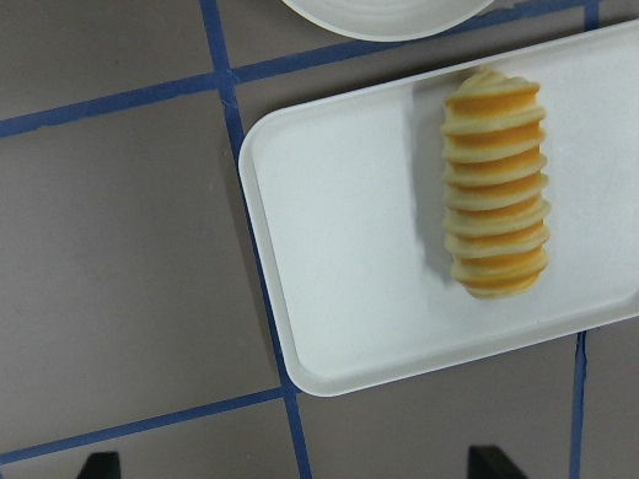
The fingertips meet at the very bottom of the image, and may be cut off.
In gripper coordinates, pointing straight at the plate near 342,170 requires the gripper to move up.
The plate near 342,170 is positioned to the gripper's right.
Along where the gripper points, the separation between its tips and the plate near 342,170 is 24 cm.
